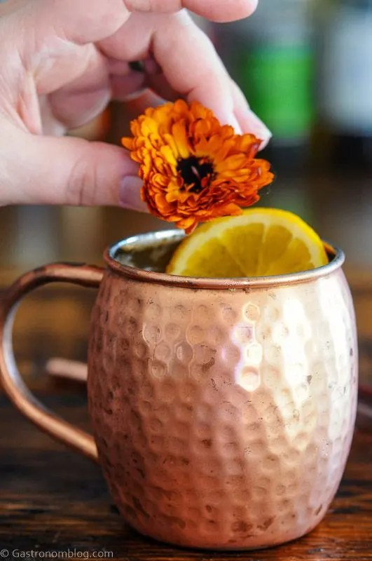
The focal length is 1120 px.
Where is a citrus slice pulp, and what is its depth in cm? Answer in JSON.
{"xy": [250, 246], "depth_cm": 39.8}
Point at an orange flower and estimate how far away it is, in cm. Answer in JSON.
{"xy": [195, 164], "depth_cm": 39.0}
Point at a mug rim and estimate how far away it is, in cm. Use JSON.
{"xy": [214, 282], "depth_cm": 35.3}
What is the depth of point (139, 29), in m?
0.462
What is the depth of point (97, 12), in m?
0.405
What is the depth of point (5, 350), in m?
0.411
